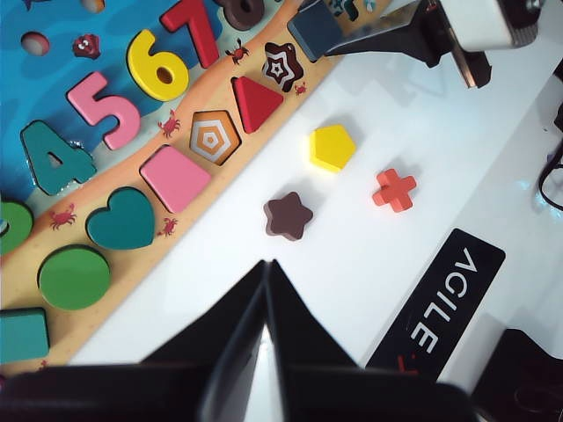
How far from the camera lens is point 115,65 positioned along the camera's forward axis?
22.4 cm

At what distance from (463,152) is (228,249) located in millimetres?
221

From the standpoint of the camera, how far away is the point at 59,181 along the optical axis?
20.8 centimetres

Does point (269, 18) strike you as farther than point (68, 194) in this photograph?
Yes

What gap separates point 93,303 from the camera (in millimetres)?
220

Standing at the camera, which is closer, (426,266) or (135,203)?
(135,203)

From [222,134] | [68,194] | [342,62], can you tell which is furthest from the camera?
[342,62]

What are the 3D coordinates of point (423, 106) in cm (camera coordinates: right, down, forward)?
(11.4, -8.9, 33.9)

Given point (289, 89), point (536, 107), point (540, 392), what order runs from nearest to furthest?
point (289, 89) < point (540, 392) < point (536, 107)

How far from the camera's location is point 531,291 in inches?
14.42

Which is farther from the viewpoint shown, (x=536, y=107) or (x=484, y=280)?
(x=536, y=107)

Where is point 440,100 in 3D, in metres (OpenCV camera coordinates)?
(0.131, -0.096, 0.347)

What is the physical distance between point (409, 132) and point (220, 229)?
0.581 ft

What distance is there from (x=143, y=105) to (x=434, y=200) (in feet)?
0.753

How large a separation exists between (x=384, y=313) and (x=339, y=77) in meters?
0.183

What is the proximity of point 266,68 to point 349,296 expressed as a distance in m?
0.171

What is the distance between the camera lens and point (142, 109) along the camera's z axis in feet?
0.764

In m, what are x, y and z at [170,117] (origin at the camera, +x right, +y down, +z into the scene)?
(-0.072, -0.057, 0.242)

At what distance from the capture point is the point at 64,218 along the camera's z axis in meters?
0.216

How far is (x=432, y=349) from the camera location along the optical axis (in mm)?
333

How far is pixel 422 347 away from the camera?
0.330m

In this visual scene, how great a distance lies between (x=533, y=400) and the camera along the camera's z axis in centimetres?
34.6

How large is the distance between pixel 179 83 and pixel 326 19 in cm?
12.0
